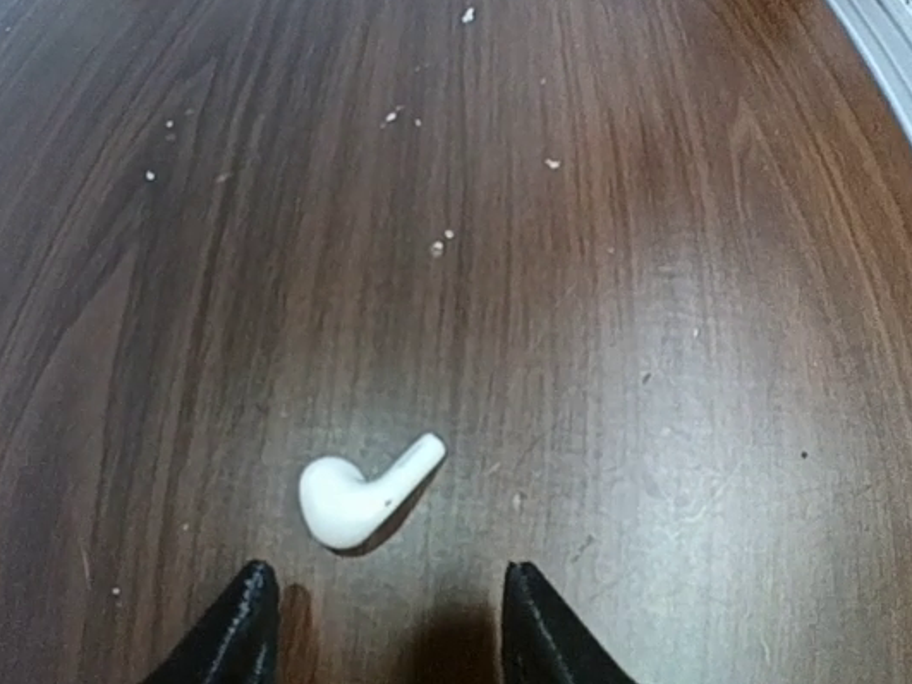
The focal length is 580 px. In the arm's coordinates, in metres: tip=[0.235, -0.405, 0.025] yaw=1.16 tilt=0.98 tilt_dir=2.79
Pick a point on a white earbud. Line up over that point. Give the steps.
White earbud: at (344, 506)
Spot straight below the gripper: (396, 593)
Gap right in the image ≈ -0.010 m
Gap up in the image ≈ 0.018 m
Image right, in the arm's axes = (cos(yaw), sin(yaw)) = (cos(1.16), sin(1.16)) = (0.399, 0.917)
Image up, in the arm's axes = (-sin(yaw), cos(yaw)) = (-0.917, 0.399)
Move = gap right × image right + gap up × image up = -0.010 × (0.399, 0.917) + 0.018 × (-0.917, 0.399) = (-0.020, -0.002) m
Goal = tip + move = (0.235, -0.405) + (-0.020, -0.002) = (0.215, -0.407) m
Length of the move = √((-0.020)² + (-0.002)²) = 0.02010 m
Lined up already (within 0.02 m)? 0.02010 ≥ 0.02, so no
